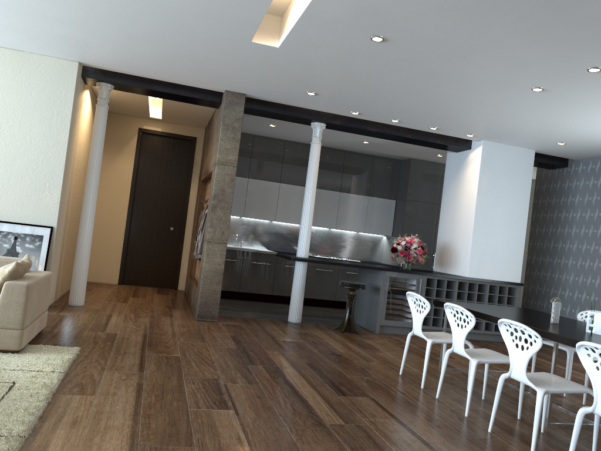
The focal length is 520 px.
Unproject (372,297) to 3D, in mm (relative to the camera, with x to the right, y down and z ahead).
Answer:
(1061, 1053, 7621)

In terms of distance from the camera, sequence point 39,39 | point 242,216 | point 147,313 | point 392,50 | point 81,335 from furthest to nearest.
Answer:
point 242,216
point 147,313
point 39,39
point 81,335
point 392,50

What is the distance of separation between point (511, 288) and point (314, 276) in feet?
10.9

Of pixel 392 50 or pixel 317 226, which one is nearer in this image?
pixel 392 50

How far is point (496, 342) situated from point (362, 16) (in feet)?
18.8

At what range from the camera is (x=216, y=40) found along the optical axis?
5.01 metres

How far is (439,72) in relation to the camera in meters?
5.13

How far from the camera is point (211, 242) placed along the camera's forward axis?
264 inches

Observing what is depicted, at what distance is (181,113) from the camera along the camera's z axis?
28.0 ft

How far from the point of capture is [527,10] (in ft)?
12.1

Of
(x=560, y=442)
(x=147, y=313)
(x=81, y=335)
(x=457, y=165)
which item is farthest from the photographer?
(x=457, y=165)

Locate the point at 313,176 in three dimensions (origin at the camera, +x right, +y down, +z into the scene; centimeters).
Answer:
(18, -71, 751)

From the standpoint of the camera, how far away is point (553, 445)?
3602 mm

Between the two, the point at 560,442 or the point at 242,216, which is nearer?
the point at 560,442

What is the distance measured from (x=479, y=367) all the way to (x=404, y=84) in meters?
3.28

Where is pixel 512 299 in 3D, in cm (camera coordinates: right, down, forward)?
(330, 114, 808)

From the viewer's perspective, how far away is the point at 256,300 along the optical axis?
9199 millimetres

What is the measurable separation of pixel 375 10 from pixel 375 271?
4372mm

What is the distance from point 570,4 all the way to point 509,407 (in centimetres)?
316

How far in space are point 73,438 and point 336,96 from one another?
4825 millimetres

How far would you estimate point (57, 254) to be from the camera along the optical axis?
6527mm

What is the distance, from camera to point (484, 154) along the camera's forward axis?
7.79 meters

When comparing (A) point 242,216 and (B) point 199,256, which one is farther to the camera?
(A) point 242,216
